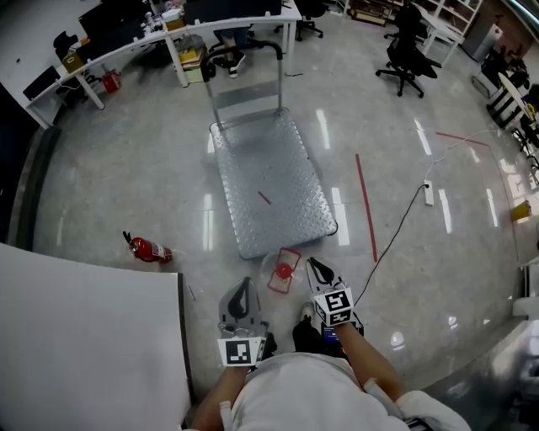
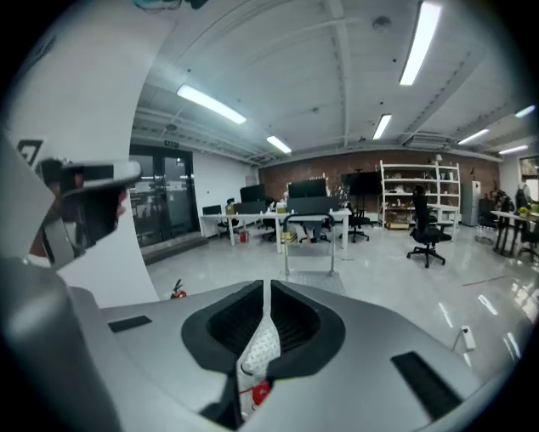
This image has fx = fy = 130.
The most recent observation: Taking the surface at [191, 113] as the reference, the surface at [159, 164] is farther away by 0.58m.
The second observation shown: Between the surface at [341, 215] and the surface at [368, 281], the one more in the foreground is the surface at [368, 281].
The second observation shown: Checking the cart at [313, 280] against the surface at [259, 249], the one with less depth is the cart at [313, 280].
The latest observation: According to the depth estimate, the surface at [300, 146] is 3.94m from the camera.
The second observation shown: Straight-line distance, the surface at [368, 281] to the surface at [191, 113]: 3.68m.
